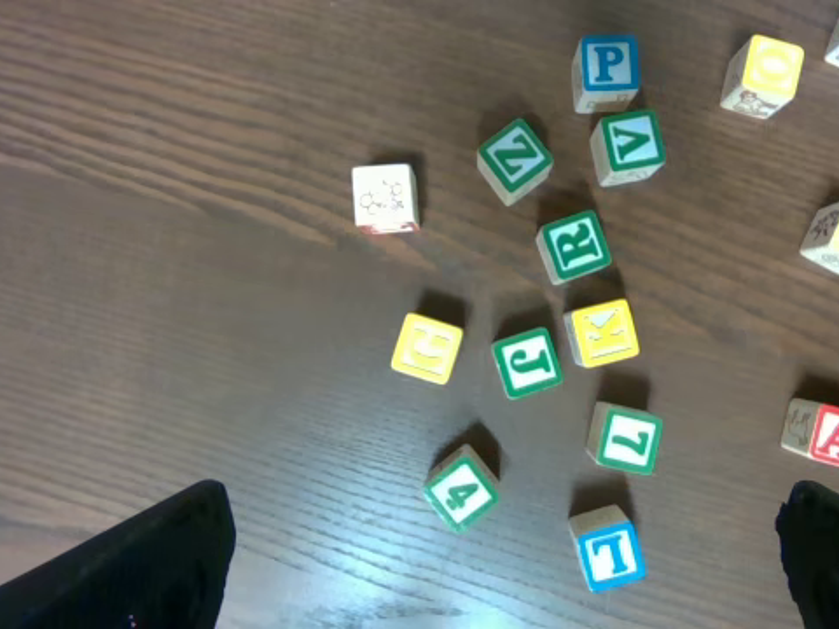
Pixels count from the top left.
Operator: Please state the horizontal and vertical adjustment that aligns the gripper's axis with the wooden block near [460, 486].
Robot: left: 0.8 inches; down: 5.2 inches
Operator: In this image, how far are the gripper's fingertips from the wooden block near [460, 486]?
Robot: about 7.9 inches
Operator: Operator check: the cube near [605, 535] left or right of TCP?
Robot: right
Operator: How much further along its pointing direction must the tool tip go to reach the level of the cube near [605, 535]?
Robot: about 5.5 inches
